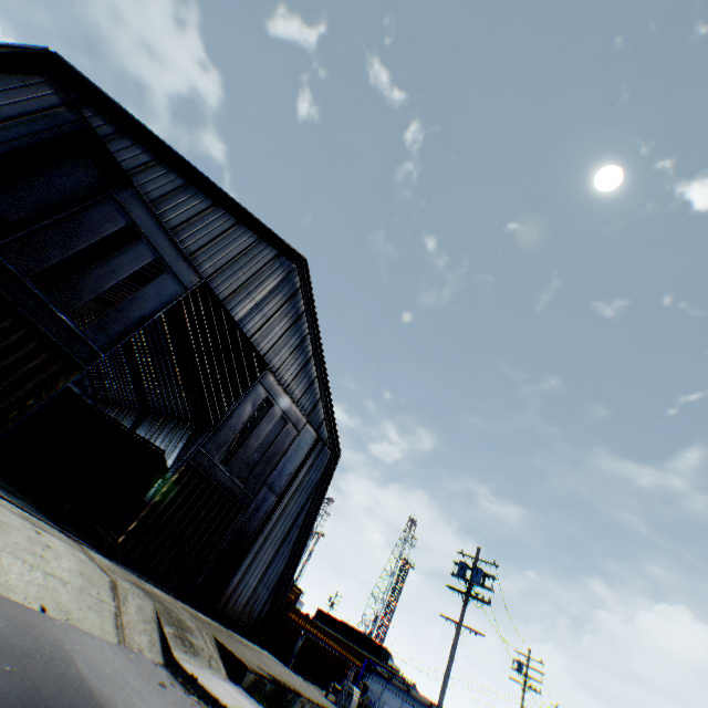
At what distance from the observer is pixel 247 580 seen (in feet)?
61.4

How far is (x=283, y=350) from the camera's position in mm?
20781

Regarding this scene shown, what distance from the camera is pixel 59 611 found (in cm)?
780

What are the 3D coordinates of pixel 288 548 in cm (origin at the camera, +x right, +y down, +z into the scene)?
(-389, 1148, 2094)

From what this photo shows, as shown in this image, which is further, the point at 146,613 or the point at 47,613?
the point at 146,613

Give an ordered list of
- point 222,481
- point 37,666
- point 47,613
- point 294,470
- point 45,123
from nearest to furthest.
point 37,666 < point 47,613 < point 45,123 < point 222,481 < point 294,470

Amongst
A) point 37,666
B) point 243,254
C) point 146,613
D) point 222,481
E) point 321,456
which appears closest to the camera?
point 37,666

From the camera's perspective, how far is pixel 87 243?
13180 millimetres

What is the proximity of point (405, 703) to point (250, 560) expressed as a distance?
1479 centimetres

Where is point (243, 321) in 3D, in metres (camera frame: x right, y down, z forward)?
(-5.80, -1.72, 18.66)

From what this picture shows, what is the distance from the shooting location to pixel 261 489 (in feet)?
63.0

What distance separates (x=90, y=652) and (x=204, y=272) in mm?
14073

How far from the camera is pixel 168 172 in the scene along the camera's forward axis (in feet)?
51.4

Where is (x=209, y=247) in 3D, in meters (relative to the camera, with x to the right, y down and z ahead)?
(-7.00, -5.18, 17.17)

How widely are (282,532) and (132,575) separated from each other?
8598 mm

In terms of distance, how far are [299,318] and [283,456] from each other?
27.1 ft

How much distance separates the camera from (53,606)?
7.77 m

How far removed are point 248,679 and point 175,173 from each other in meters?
19.7

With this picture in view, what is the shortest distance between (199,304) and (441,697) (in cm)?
2984

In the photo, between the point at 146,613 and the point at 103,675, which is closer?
the point at 103,675

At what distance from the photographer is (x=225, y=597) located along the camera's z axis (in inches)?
696

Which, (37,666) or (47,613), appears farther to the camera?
(47,613)

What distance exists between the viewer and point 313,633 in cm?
2455
